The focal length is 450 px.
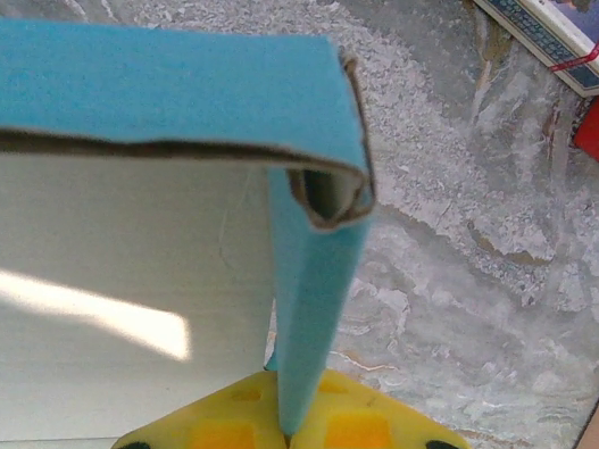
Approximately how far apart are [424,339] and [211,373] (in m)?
0.08

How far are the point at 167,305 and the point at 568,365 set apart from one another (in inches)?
6.51

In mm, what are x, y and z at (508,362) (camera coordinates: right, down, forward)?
(82, 54, 177)

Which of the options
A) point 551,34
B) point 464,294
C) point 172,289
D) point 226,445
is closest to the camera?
point 226,445

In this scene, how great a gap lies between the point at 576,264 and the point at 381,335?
0.09m

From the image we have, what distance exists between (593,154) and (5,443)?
22.5cm

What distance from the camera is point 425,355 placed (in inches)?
6.61

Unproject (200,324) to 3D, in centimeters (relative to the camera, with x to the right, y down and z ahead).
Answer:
(-2.6, 2.6, 11.4)

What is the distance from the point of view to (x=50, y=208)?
0.288ft

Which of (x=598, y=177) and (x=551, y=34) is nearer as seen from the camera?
(x=551, y=34)

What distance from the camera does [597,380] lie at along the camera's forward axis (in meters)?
0.19

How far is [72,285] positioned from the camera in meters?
0.10

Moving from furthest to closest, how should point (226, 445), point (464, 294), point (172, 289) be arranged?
1. point (464, 294)
2. point (172, 289)
3. point (226, 445)

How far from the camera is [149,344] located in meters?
0.12

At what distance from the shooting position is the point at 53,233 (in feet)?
0.30

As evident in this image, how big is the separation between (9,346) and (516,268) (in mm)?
169

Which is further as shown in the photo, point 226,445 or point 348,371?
point 348,371

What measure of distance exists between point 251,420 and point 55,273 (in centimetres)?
5.8

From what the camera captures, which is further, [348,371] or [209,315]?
[348,371]

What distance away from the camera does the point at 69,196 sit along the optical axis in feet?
0.29

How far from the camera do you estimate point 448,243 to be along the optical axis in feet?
0.54

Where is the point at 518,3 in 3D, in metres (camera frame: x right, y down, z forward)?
(0.069, -0.069, 0.141)

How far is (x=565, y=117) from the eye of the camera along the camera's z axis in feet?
0.55
